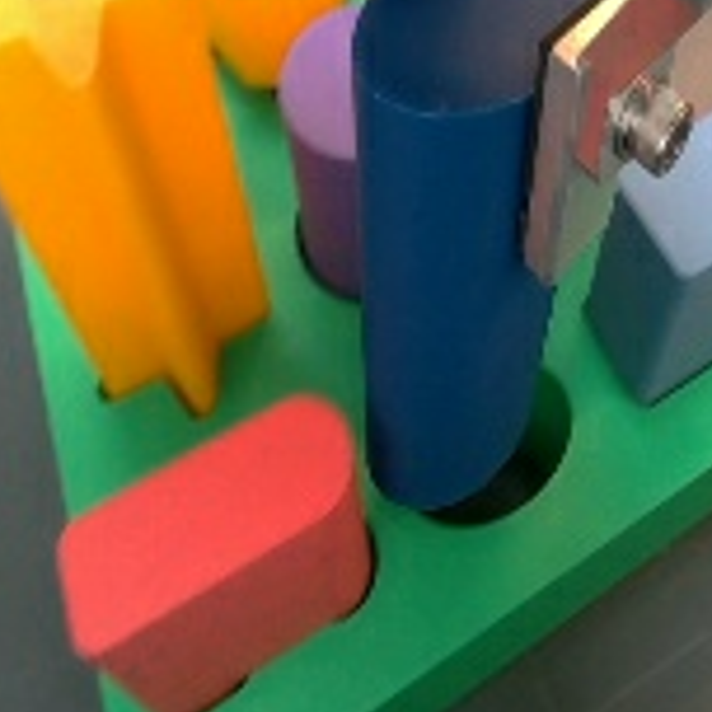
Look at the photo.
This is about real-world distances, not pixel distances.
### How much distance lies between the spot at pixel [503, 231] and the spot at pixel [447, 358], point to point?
about 2.9 cm

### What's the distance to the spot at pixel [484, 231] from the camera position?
about 13.5 cm

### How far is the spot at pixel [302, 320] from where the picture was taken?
about 24.2 cm

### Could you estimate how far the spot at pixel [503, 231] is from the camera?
about 13.7 cm

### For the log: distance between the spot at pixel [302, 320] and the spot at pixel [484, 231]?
about 11.5 cm

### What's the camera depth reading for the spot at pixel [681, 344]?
about 19.9 cm

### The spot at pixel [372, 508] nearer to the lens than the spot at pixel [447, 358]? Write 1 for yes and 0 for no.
0

